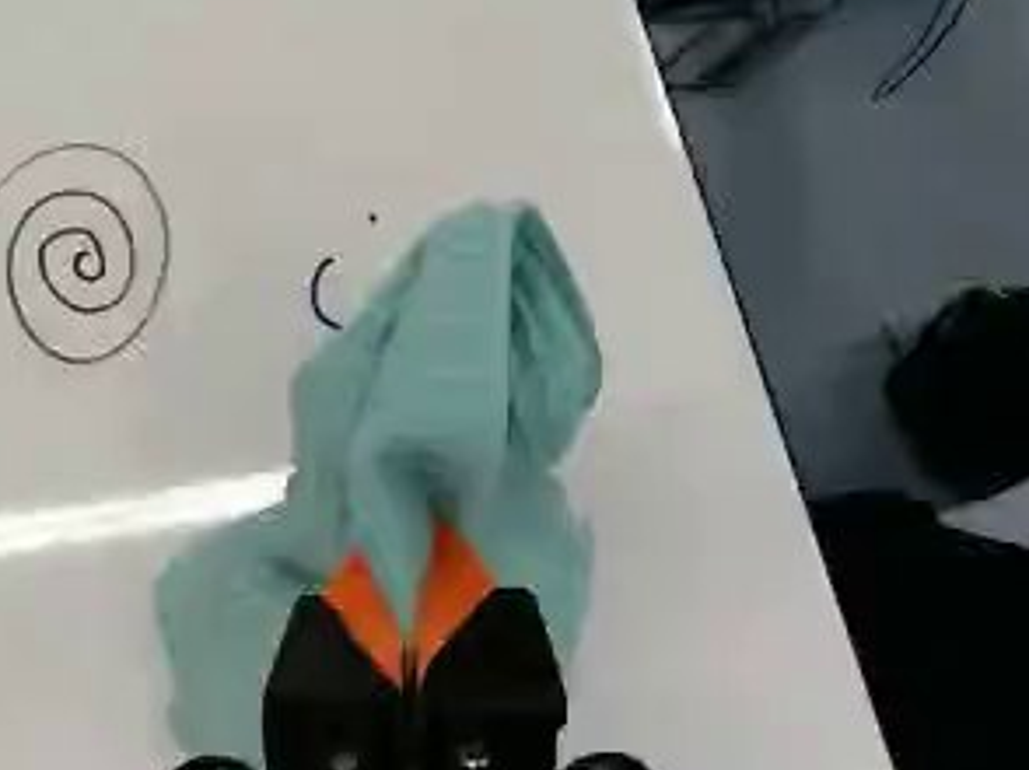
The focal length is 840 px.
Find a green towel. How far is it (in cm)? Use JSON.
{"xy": [446, 404], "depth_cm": 19.2}
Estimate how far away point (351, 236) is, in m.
0.363
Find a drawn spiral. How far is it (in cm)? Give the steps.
Position in the image: (78, 204)
Opposite edges: (10, 267), (164, 236)
Apparent size = √((164 - 10)² + (267 - 236)²) = 157 px
Real size ≈ 6.7 cm
Depth = focal length · real size / apparent size = 840 · 6.7 / 157 = 35.8 cm
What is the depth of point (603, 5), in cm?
39.4
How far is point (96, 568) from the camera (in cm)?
32.4
